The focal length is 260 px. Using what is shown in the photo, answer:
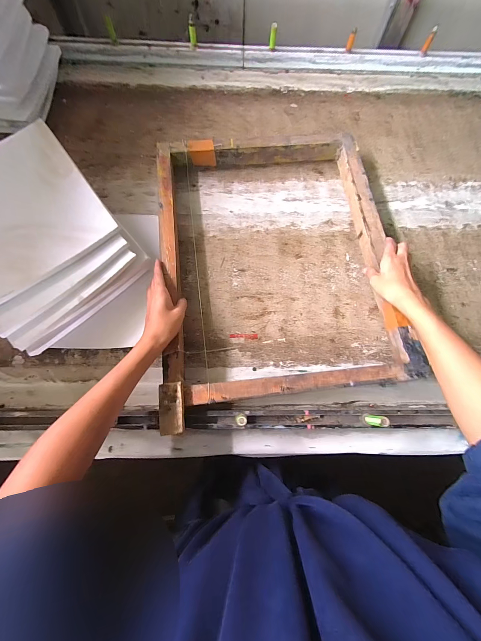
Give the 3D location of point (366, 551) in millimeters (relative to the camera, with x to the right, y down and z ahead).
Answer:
(90, 164, 188)

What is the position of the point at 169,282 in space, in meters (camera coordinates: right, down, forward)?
(-0.117, -0.062, 0.433)

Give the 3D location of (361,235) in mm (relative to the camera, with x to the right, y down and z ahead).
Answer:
(229, -161, 498)

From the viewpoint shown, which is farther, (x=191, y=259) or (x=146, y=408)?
(x=191, y=259)

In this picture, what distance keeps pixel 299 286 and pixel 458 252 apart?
13.13 inches

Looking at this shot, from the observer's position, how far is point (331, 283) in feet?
1.629

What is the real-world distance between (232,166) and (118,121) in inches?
11.46

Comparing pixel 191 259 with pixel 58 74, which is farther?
pixel 58 74

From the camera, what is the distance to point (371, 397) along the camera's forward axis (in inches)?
17.38

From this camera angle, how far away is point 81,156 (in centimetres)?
56.3

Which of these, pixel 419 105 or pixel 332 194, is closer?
pixel 332 194

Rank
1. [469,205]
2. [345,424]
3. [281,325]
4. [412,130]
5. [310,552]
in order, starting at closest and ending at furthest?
[310,552] → [345,424] → [281,325] → [469,205] → [412,130]

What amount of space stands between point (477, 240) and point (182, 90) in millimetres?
747

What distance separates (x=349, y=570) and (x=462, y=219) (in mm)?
653

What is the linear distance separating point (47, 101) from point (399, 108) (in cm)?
82.5

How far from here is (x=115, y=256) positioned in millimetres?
409

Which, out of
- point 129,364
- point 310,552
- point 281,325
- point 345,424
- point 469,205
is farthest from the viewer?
point 469,205

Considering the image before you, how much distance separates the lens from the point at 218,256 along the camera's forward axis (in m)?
0.509

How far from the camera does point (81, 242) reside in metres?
0.406

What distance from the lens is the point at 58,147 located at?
44.8 cm

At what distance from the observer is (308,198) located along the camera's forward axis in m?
0.555

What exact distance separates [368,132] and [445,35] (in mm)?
664

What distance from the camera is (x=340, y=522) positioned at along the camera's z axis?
224 millimetres
